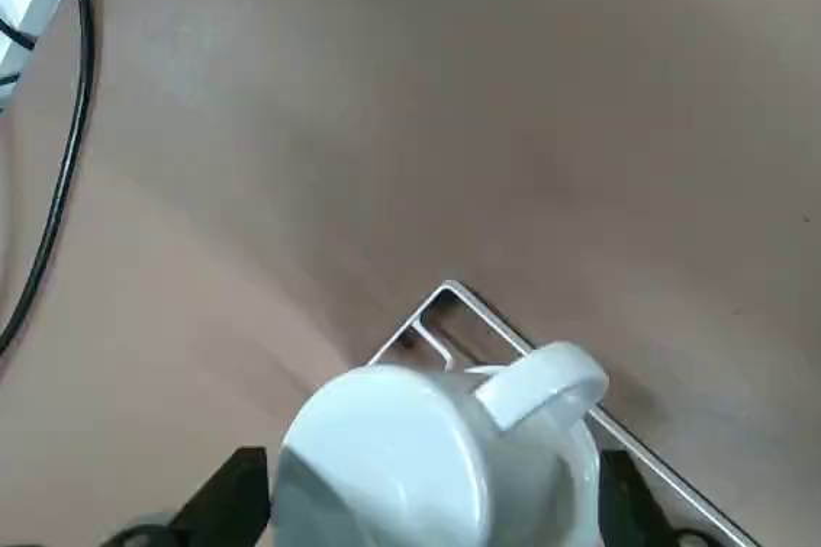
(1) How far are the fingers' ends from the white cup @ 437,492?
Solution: 0.034m
